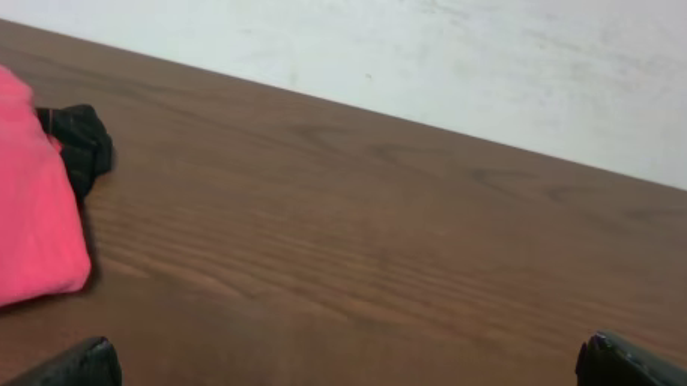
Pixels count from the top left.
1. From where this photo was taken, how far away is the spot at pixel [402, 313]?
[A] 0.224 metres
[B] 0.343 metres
[B]
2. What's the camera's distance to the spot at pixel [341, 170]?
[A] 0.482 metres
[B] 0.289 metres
[A]
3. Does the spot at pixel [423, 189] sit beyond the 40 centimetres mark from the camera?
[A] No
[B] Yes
[B]
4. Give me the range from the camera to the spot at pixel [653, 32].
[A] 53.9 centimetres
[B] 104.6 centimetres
[A]
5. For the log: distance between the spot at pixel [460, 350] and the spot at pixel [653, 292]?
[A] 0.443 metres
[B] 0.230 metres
[B]
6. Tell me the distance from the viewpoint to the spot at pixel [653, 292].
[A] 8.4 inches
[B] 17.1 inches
[B]
